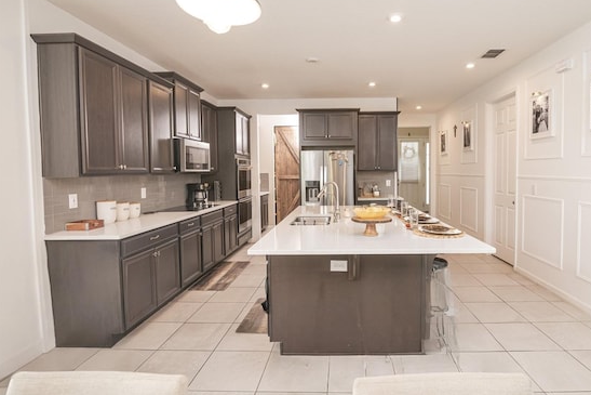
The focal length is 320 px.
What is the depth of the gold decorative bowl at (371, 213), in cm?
233.0
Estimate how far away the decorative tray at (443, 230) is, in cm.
241.4
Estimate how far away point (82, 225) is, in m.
2.523
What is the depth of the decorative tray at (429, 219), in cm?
286.3
